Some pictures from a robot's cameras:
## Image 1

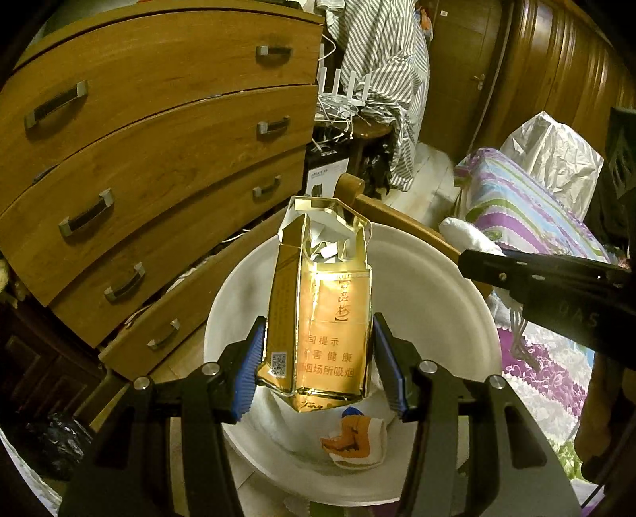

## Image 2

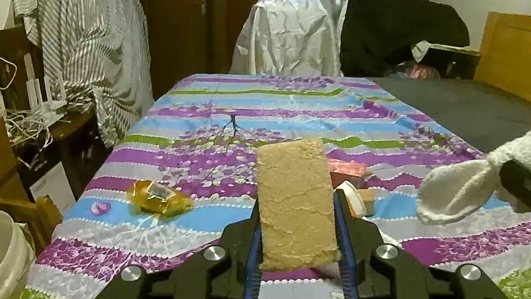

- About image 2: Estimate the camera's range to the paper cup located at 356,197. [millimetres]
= 359
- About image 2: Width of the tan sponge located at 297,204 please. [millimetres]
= 25
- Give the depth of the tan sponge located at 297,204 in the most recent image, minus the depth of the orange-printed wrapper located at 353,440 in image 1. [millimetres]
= -112
